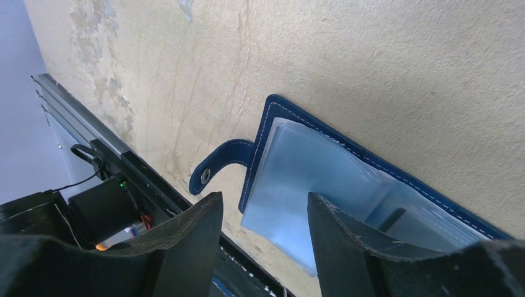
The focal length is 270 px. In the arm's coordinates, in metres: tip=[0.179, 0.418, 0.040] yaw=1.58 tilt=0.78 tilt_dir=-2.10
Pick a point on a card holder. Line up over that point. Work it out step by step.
Card holder: at (392, 216)
Going straight down, the gripper lands at: (280, 188)
Error right in the picture: about 0.061 m
Error up in the picture: about 0.007 m (as if seen from straight overhead; perspective puts the point's pixel below the landing spot)
Picture right, in the arm's axes = (cos(yaw), sin(yaw)) = (cos(1.58), sin(1.58)) = (-0.009, 1.000)
Picture up, in the arm's axes = (-sin(yaw), cos(yaw)) = (-1.000, -0.009)
Move = error right * picture right + error up * picture up = 0.061 * (-0.009, 1.000) + 0.007 * (-1.000, -0.009) = (-0.008, 0.061) m
New position = tip + move = (0.179, 0.418) + (-0.008, 0.061) = (0.171, 0.479) m
Distance to move = sqrt((-0.008)^2 + 0.061^2) = 0.062 m
Lined up before moving (within 0.02 m)? 0.062 >= 0.02, so no
